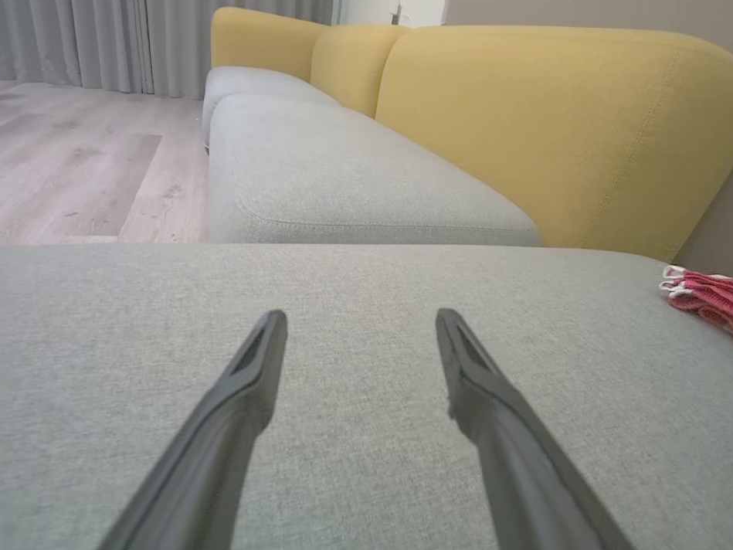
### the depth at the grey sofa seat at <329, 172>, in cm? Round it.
Looking through the camera, the grey sofa seat at <329, 172> is about 64 centimetres away.

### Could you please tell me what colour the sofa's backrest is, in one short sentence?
The sofa's backrest is yellow.

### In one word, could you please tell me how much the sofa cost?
Unknown

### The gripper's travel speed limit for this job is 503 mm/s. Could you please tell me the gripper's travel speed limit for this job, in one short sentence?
The gripper's travel speed limit is 503 mm/s.

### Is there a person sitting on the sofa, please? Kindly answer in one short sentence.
No, nobody is sitting on the sofa.

